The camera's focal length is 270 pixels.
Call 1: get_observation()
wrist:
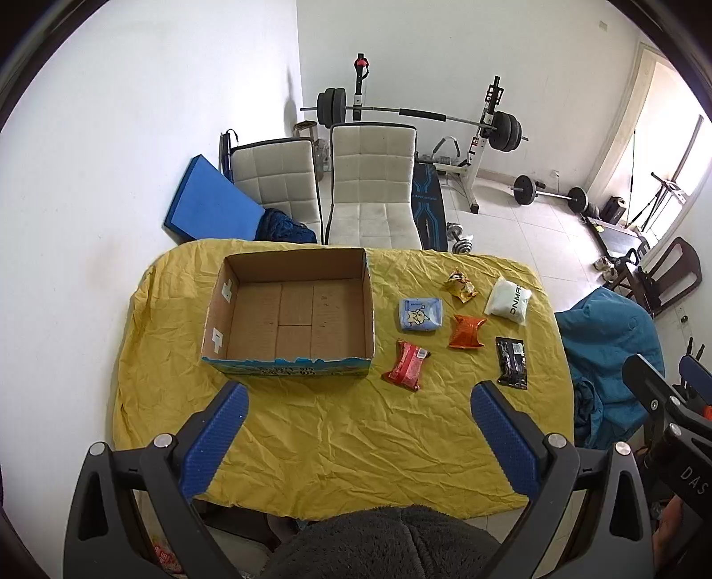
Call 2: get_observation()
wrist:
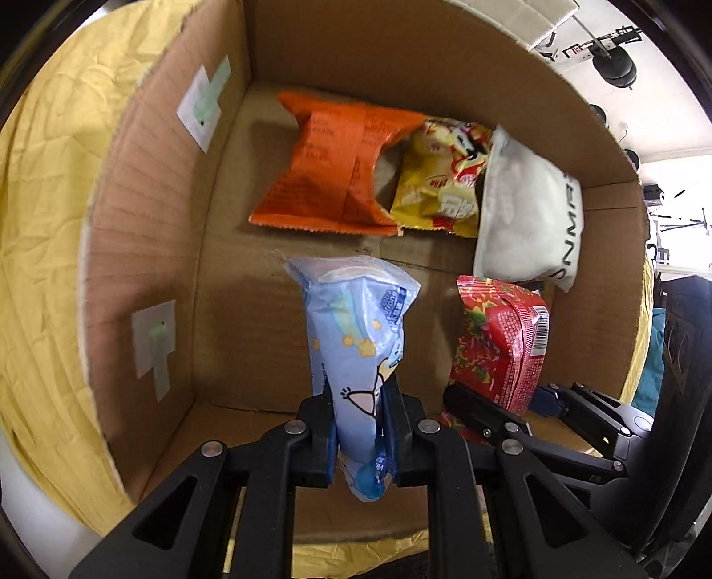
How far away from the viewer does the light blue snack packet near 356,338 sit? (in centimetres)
8.7 centimeters
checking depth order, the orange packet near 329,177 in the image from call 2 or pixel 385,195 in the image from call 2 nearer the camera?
the orange packet near 329,177 in the image from call 2
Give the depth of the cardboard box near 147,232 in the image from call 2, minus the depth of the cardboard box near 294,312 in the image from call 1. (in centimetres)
-53.6 centimeters
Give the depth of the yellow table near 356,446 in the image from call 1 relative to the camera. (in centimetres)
47.8 centimeters
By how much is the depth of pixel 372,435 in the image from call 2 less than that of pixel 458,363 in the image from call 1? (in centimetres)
48.1 centimeters
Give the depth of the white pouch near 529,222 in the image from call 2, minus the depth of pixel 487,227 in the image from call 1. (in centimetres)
-170.4 centimeters
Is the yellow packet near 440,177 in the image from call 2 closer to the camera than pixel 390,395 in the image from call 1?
yes
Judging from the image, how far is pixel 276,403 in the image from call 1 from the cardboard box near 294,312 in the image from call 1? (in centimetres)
21.2 centimeters
